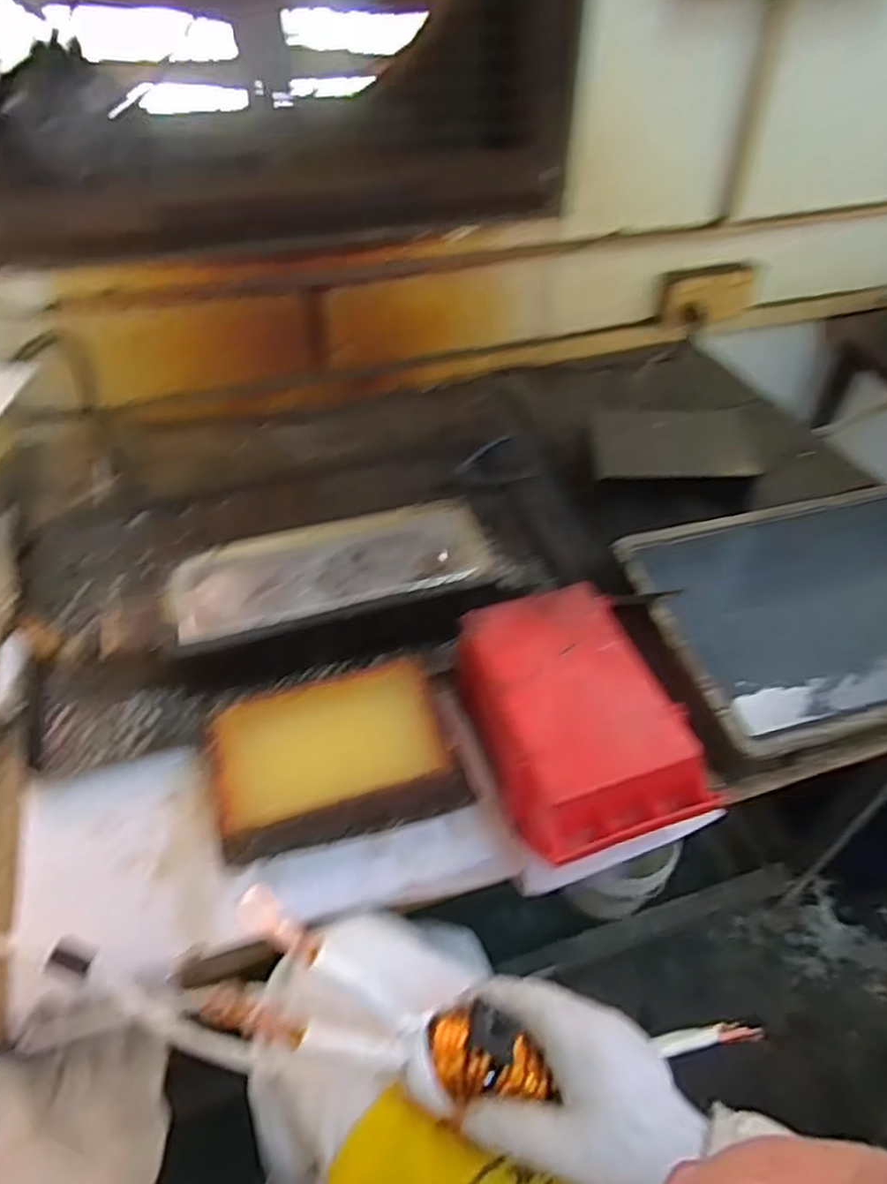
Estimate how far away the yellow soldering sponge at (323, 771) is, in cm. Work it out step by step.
Edge pixels: (211, 793), (449, 732)
True size ≈ 22.6 cm
Size in pixels = √((449 - 211)² + (793 - 732)²) = 246 px
Focal length ≈ 700 px
Distance = focal length · true size / size in pixels = 700 · 22.6 / 246 = 64.3 cm
